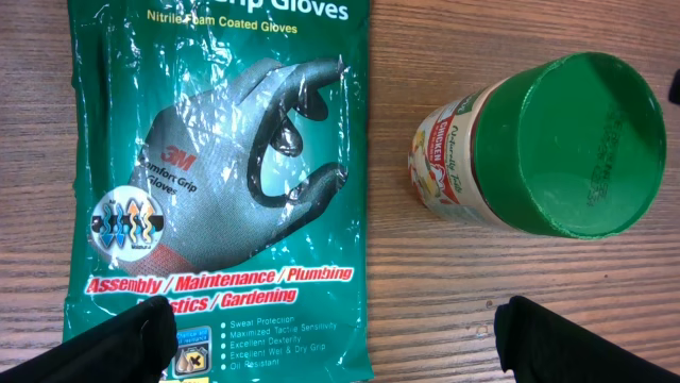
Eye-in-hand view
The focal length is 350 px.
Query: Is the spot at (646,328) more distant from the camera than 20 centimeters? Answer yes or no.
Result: Yes
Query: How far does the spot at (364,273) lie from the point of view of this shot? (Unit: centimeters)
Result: 17.7 centimeters
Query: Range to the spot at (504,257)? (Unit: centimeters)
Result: 20.9 centimeters
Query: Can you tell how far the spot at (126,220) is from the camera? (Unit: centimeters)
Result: 14.4 centimeters
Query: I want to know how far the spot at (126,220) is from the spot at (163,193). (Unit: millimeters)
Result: 18 millimeters
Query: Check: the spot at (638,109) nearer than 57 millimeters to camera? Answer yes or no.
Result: No
